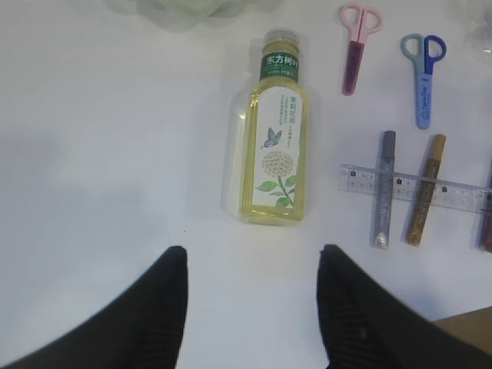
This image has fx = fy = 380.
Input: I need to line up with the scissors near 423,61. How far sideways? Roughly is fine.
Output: Right: 8in
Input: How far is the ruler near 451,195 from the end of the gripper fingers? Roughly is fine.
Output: Approx. 14in
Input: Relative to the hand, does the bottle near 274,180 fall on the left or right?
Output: Right
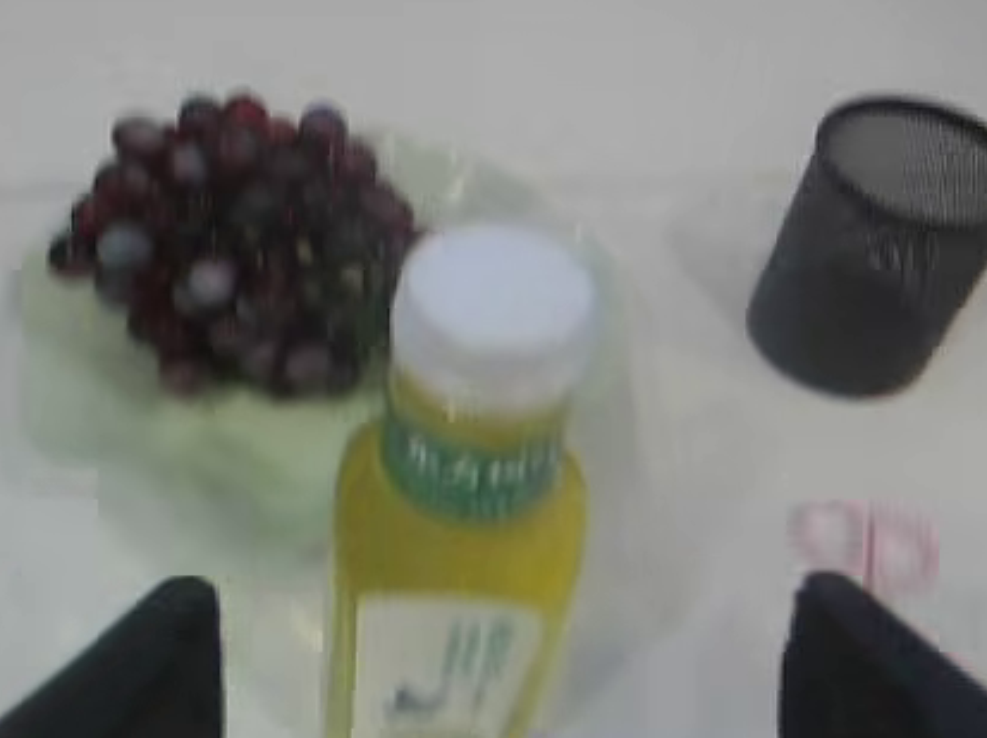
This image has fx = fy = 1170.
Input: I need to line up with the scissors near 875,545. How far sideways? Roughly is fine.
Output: Right: 6in
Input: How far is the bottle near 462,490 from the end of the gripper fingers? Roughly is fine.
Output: Approx. 5in
